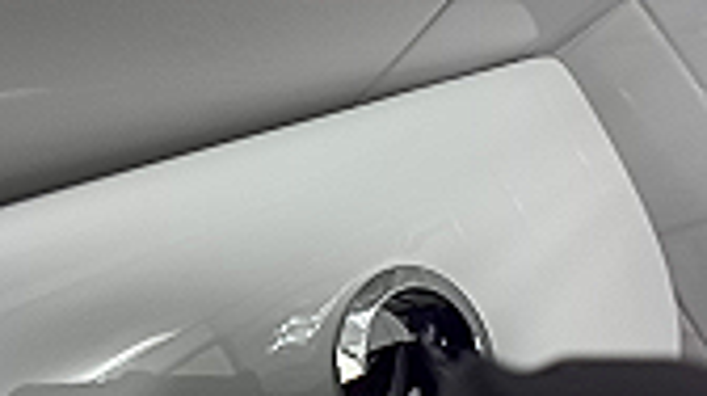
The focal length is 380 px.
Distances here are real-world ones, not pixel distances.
* **d(pixel (x=683, y=246), pixel (x=629, y=115)):** 0.107 meters
* **depth at pixel (x=683, y=246):** 0.282 meters
* **range to pixel (x=620, y=128):** 0.291 meters
* **pixel (x=662, y=94) camera depth:** 0.270 meters
* **depth to pixel (x=696, y=212):** 0.271 meters
